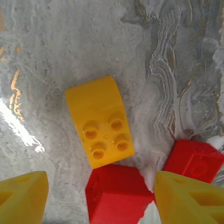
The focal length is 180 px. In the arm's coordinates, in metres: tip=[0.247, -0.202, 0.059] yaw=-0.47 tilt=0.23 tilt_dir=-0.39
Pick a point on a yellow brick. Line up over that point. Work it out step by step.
Yellow brick: pixel (98, 121)
Where the gripper would land: (91, 151)
Error right in the picture ≈ 0.006 m
Error up in the picture ≈ 0.020 m
Picture right, in the arm's axes = (cos(yaw), sin(yaw)) = (cos(-0.47), sin(-0.47)) = (0.892, -0.453)
Picture up, in the arm's axes = (-sin(yaw), cos(yaw)) = (0.453, 0.892)
Move = error right × picture right + error up × picture up = 0.006 × (0.892, -0.453) + 0.020 × (0.453, 0.892) = (0.014, 0.015) m
Goal = tip + move = (0.247, -0.202) + (0.014, 0.015) = (0.261, -0.187) m
Length of the move = √(0.014² + 0.015²) = 0.021 m
Already lined up (within 0.02 m)? 0.021 ≥ 0.02, so no
